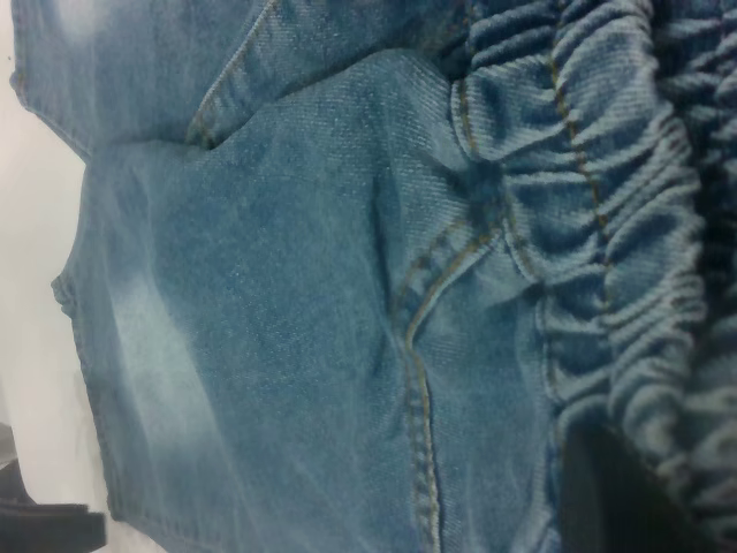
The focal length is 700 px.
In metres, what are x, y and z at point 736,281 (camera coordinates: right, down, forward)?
(0.065, 0.000, 0.124)

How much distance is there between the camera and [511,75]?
0.142 m

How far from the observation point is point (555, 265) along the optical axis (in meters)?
0.139

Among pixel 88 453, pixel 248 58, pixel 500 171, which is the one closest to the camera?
pixel 500 171

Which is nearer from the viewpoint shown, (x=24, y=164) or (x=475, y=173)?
(x=475, y=173)

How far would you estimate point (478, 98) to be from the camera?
0.143 metres

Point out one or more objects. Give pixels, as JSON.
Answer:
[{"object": "ruffled band", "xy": [610, 230]}]

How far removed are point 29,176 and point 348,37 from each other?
40.7 cm

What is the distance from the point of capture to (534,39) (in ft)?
0.466

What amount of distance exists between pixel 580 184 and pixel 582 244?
12 mm

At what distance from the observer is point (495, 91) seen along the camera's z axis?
14.2 centimetres

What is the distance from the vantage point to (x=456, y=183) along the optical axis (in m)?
0.150

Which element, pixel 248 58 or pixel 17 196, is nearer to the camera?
pixel 248 58

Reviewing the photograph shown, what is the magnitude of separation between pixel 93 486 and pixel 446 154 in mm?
470

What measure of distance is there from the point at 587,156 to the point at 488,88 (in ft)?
0.081

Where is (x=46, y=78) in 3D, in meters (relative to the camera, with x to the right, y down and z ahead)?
(-0.179, -0.116, 0.402)

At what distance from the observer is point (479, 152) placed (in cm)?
14.5

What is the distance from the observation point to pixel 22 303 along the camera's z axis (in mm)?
616
